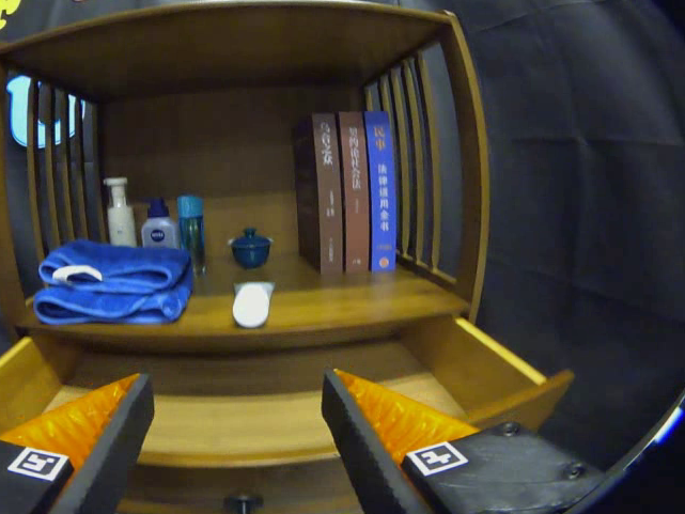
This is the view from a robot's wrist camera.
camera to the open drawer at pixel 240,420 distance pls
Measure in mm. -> Looks like 318 mm.
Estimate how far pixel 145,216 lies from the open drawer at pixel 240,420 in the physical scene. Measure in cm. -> It's about 45.8 cm.
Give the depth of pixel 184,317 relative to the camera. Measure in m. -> I'd say 0.342 m.
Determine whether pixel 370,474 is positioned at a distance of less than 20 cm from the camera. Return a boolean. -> True
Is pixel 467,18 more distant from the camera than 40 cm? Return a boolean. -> True
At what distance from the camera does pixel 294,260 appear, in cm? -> It's 60.3 cm away.
